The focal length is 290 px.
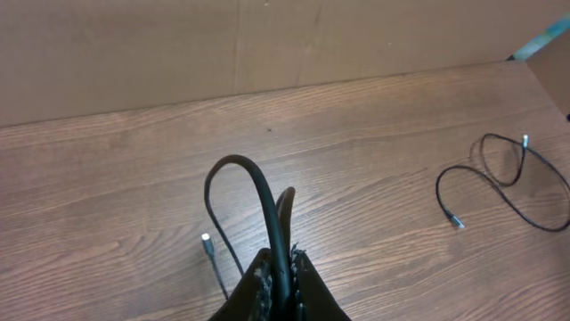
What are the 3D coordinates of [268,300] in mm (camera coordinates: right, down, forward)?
(-5, 37, 76)

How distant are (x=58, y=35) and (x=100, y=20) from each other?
63mm

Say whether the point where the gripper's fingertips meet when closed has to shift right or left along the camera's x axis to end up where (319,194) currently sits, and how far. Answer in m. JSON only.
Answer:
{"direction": "right", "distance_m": 0.067}

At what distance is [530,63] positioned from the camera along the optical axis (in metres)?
0.856

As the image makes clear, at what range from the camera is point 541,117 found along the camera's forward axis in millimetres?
785

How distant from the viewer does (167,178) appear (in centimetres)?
53.9

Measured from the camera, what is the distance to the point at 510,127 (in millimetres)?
750

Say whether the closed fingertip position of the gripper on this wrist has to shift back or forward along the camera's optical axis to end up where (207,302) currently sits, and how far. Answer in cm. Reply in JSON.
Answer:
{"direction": "forward", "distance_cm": 37.5}

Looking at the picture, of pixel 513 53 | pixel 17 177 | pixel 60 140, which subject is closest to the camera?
pixel 17 177

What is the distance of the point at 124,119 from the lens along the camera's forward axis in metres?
0.571

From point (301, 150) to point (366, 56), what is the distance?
261mm

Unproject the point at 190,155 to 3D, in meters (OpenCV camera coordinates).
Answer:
(-0.187, -0.010, 0.565)

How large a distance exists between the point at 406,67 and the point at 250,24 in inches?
17.53

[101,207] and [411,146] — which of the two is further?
[411,146]

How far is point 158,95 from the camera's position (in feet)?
1.863

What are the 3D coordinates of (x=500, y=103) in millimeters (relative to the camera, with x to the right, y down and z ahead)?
(581, -155, 777)

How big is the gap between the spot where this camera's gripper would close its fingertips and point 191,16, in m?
0.448

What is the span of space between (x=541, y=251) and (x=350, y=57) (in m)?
0.589

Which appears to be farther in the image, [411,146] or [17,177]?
[411,146]

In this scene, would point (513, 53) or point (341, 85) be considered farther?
point (513, 53)

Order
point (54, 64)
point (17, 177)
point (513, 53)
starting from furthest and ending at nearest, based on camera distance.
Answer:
point (513, 53)
point (17, 177)
point (54, 64)

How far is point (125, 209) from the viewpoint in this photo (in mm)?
505

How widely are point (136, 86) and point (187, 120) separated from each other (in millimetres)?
111

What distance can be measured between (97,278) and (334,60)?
1.965ft

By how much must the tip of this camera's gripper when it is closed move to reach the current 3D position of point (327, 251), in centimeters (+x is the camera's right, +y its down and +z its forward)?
(7.7, 13.5, 44.1)

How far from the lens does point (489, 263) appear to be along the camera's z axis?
1.921 ft

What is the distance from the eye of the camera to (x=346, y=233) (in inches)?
21.98
